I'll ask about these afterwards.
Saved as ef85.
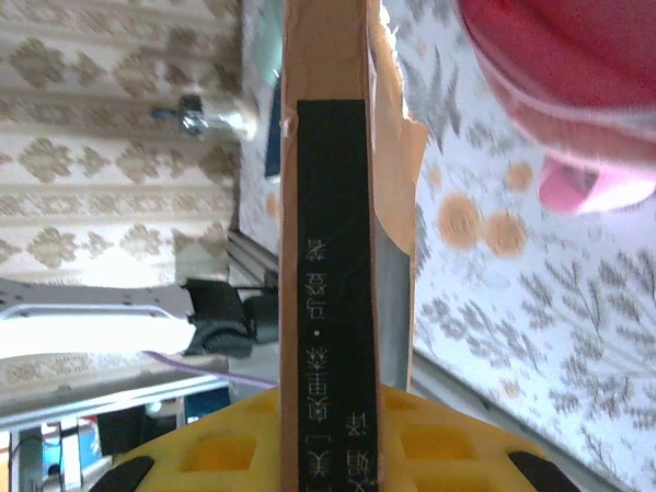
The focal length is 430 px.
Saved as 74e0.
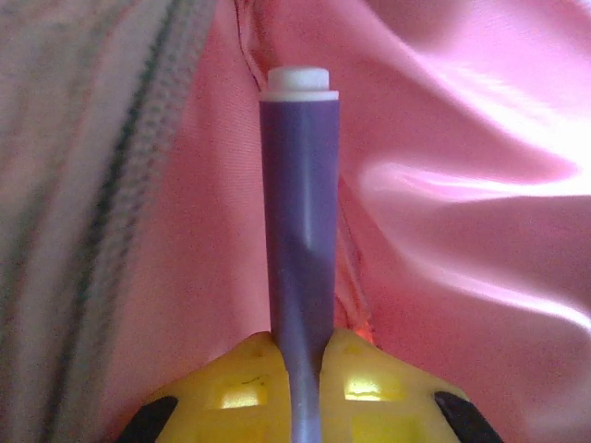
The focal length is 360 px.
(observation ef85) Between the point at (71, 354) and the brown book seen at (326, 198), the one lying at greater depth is the point at (71, 354).
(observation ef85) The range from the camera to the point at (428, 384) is 348 millimeters.
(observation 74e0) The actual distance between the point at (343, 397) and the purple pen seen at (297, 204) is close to 36 millimeters.
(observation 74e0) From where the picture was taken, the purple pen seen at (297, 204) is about 73 millimeters away.
